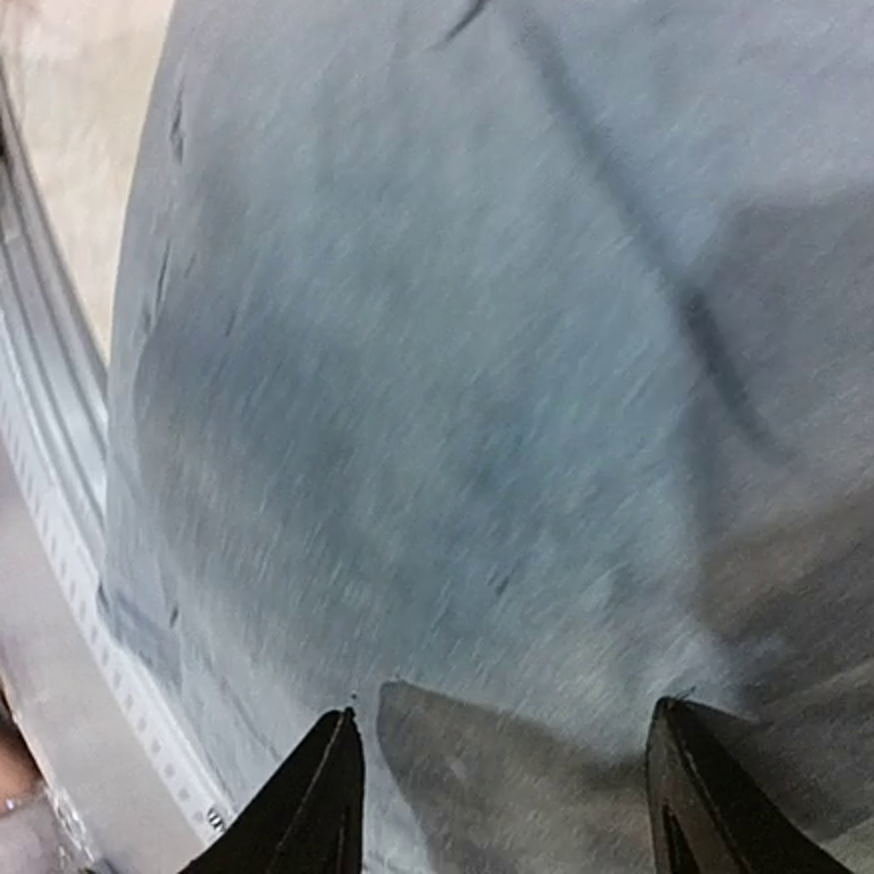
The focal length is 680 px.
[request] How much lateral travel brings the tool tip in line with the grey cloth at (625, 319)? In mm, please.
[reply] Roughly 15 millimeters right for the grey cloth at (625, 319).
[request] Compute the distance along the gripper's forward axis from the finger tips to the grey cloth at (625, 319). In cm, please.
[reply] Roughly 1.9 centimeters.
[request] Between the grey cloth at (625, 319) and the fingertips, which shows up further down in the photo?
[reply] The fingertips are further down in the photo.
